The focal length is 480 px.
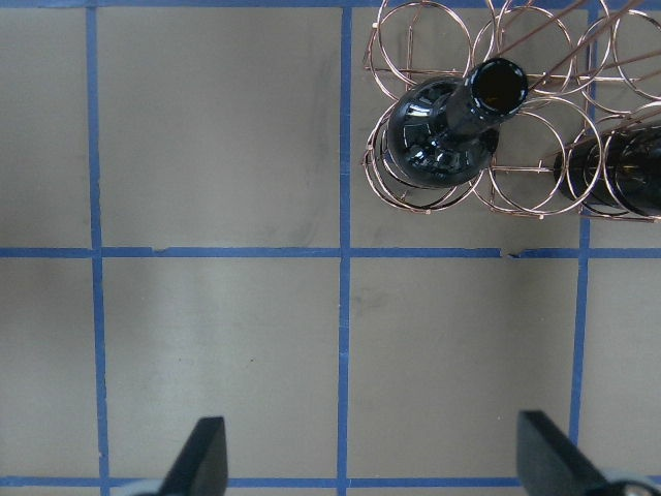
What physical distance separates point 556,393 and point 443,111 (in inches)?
14.00

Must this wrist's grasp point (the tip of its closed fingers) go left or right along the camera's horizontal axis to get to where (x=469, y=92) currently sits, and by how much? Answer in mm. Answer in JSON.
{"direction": "right", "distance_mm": 49}

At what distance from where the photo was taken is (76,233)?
468mm

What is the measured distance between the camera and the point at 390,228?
470 millimetres

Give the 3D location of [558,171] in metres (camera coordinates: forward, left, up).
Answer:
(0.451, -0.209, 0.070)

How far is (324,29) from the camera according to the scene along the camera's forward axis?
1.489ft

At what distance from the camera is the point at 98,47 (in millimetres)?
453

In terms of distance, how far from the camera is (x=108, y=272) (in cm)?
47.1

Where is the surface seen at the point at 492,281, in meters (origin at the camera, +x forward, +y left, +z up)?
(0.475, -0.155, -0.036)

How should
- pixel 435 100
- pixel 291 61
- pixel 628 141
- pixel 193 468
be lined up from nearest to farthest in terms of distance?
pixel 193 468 → pixel 435 100 → pixel 628 141 → pixel 291 61

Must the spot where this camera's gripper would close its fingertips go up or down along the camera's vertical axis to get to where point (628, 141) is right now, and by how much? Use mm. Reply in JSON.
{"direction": "up", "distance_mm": 133}

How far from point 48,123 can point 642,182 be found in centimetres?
50.9

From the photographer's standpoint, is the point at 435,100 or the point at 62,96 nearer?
the point at 435,100

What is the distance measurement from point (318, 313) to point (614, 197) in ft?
0.904

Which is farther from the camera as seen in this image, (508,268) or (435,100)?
(508,268)

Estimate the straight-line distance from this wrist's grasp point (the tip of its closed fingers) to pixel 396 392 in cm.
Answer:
34.0

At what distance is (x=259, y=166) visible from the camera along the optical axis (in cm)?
46.4

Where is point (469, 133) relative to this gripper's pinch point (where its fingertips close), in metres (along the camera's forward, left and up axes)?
(0.092, -0.059, 0.119)

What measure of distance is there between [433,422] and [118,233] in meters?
0.368

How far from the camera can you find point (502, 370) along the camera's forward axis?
0.483 meters

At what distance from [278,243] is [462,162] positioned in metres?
0.226

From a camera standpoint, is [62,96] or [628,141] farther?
[62,96]

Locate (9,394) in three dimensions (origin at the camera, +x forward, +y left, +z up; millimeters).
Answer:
(481, 332, -152)

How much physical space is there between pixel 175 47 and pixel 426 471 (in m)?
0.490

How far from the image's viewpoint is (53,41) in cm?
45.2

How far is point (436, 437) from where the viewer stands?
0.488 m

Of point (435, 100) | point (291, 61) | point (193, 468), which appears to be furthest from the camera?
point (291, 61)
